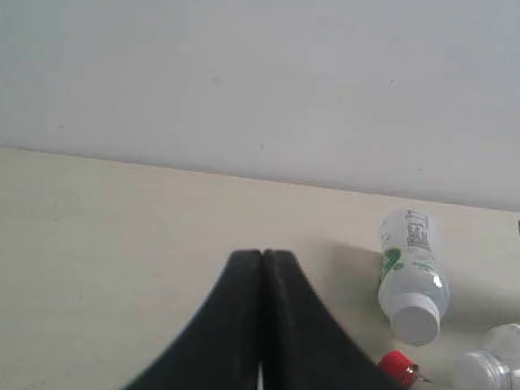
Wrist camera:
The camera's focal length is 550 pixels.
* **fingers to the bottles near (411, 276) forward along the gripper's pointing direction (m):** 0.299
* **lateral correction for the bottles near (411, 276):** right
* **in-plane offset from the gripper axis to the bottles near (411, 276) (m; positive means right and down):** 0.126, 0.197
